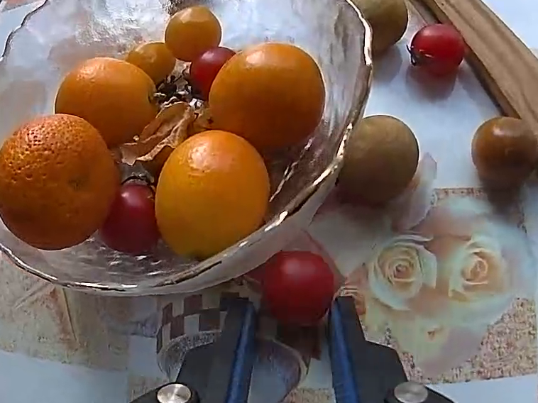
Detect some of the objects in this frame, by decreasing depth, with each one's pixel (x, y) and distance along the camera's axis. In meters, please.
orange fruit: [156, 59], 0.148 m
orange fruit: [191, 31], 0.146 m
red cherry tomato: [438, 50], 0.141 m
red cherry tomato: [203, 71], 0.141 m
orange fruit: [116, 96], 0.129 m
brown kiwi fruit: [381, 159], 0.123 m
red cherry tomato: [130, 226], 0.122 m
orange fruit: [271, 95], 0.119 m
red cherry tomato: [299, 287], 0.115 m
orange fruit: [212, 191], 0.110 m

